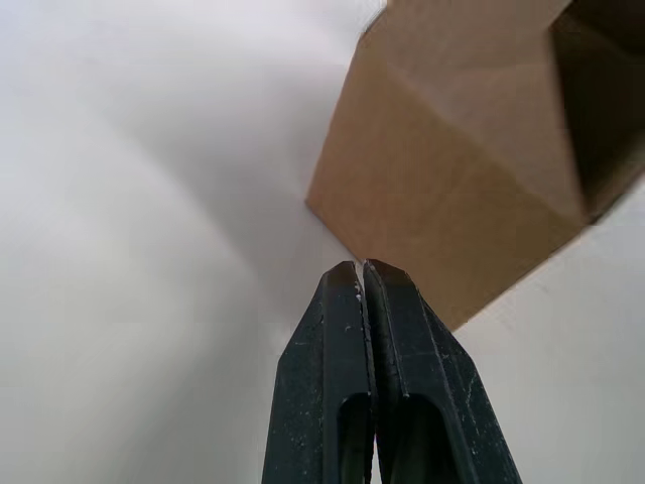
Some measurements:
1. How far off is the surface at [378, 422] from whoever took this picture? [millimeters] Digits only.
62
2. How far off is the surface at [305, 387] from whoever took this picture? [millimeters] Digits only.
61
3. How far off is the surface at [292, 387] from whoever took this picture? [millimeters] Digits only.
61
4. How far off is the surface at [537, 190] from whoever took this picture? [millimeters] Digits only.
76
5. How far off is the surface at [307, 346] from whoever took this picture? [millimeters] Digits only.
67
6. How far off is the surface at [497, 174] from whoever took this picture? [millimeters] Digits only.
80
